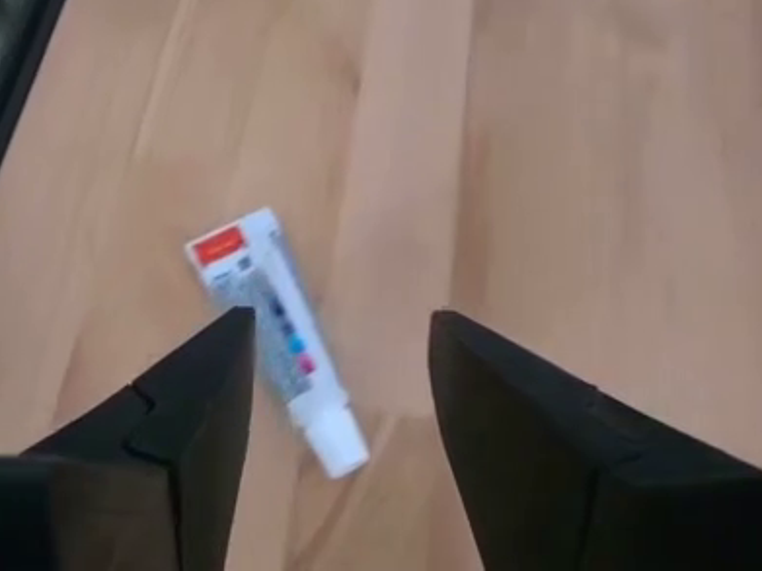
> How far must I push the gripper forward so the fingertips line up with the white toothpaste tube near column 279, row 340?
9.2 centimeters ahead.
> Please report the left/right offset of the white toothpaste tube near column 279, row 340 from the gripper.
1.6 centimeters to the left, roughly.
